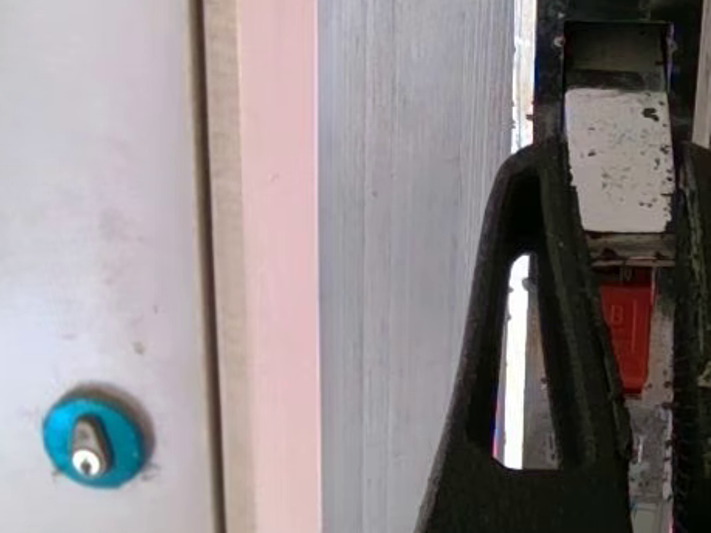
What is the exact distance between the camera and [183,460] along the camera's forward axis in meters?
0.484

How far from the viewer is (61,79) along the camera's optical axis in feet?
1.425

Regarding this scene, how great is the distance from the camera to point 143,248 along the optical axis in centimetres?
45.2

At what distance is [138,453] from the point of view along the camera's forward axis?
19.27 inches

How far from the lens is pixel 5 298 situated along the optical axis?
0.478 m

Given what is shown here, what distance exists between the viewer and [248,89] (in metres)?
0.392

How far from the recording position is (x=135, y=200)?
445 mm

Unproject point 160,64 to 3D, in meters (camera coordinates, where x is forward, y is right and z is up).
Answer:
(0.419, -0.077, 0.083)

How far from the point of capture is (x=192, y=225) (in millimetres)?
441

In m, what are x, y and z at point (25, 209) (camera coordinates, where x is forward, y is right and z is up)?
(0.461, -0.138, 0.026)

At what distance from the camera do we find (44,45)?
0.431m

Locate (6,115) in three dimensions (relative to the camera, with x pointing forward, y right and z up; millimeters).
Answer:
(447, -142, 65)
